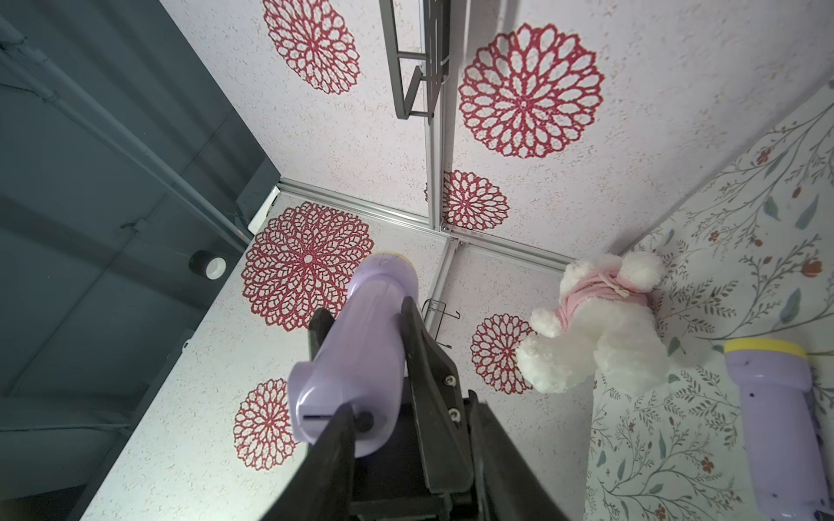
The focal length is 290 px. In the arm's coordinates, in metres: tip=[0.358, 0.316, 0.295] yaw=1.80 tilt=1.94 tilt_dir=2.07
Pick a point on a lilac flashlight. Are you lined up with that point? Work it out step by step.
Lilac flashlight: pixel (354, 373)
Spot straight below the gripper: (415, 421)
Error right in the picture: about 0.000 m
Error up in the picture: about -0.013 m (as if seen from straight overhead; perspective puts the point's pixel above the landing spot)
Picture right, in the arm's axes = (cos(yaw), sin(yaw)) = (cos(1.80), sin(1.80)) = (-0.227, 0.974)
Picture up, in the arm's axes = (-sin(yaw), cos(yaw)) = (-0.974, -0.227)
Move = error right * picture right + error up * picture up = 0.000 * (-0.227, 0.974) + (-0.013) * (-0.974, -0.227) = (0.013, 0.003) m
Goal = tip + move = (0.358, 0.316) + (0.013, 0.003) = (0.371, 0.319) m
Distance to move = sqrt(0.013^2 + 0.003^2) = 0.013 m
Lined up (within 0.02 m)? 0.013 < 0.02, so yes
